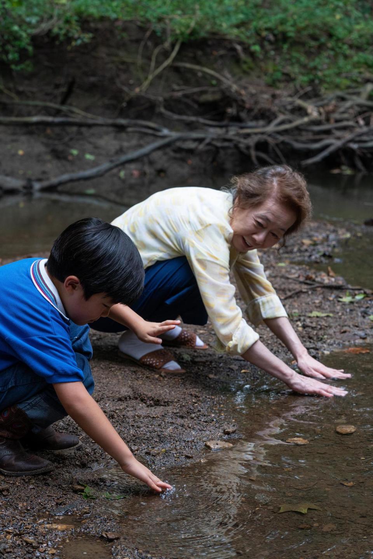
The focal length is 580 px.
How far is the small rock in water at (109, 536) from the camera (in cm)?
157.9
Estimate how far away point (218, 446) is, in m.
2.158
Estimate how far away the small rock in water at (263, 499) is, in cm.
178.9
